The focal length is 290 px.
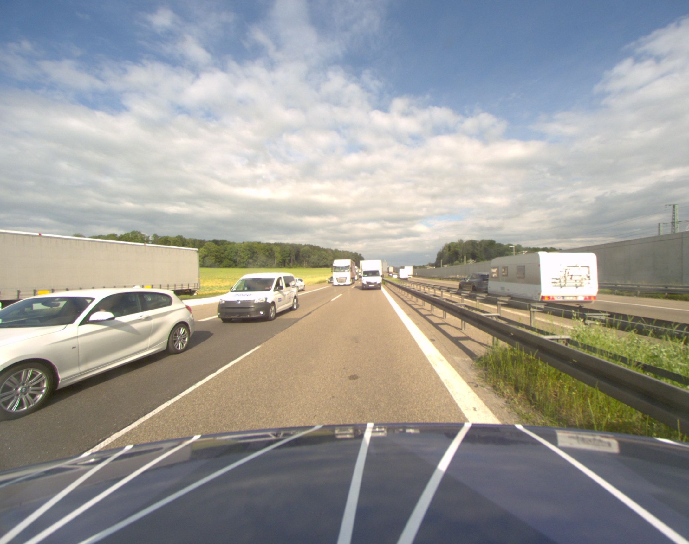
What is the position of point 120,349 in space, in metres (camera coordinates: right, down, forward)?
(-3.53, 1.25, 4.97)

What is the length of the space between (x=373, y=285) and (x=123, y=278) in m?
19.1

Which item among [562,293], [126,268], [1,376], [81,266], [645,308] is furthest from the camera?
[126,268]

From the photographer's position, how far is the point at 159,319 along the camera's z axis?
594 centimetres

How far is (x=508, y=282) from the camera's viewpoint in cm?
1407

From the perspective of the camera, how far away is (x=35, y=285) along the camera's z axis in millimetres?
15299

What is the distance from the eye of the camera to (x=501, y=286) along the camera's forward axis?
14.2 m

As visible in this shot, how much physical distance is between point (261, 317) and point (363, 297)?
11.3m

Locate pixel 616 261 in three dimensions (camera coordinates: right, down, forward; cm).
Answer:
(782, -31, 753)

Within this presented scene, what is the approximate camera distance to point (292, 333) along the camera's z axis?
8.58m

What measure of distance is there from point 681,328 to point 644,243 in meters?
24.2

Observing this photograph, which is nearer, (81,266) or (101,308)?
(101,308)

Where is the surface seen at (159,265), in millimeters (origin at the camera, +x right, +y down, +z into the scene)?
(-12442, -391, 21090)

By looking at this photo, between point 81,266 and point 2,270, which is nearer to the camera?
point 2,270

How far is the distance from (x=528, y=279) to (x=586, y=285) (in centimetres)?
325

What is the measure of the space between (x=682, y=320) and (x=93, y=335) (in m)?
16.3

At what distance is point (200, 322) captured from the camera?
11.8m

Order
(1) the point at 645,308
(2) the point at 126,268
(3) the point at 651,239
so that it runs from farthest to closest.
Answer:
1. (3) the point at 651,239
2. (2) the point at 126,268
3. (1) the point at 645,308

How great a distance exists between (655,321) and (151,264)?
2624 cm

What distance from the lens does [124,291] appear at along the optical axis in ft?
62.1

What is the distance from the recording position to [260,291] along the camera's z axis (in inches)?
485

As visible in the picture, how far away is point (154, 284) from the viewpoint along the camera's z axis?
20.7 metres

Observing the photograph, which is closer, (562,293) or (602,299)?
(602,299)
